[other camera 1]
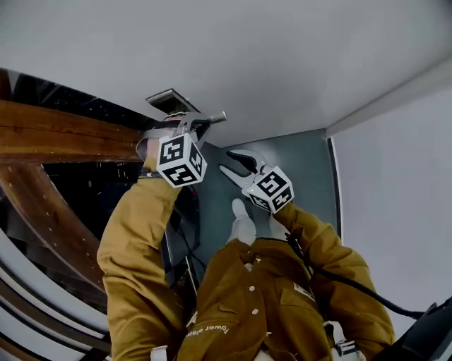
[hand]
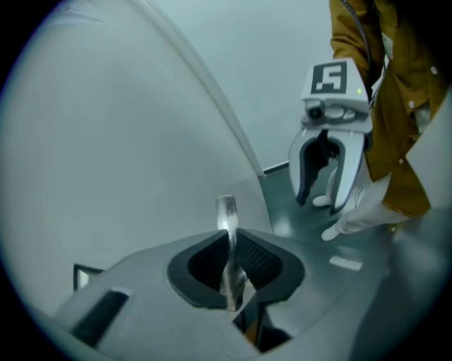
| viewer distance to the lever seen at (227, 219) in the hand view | 11.7 cm. |
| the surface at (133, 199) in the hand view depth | 8.3 cm. |
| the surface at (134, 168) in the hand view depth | 9.3 cm. |
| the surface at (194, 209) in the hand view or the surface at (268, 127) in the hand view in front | The surface at (194, 209) in the hand view. |
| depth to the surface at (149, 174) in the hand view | 10.9 cm. |
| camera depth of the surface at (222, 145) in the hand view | 41.3 cm. |
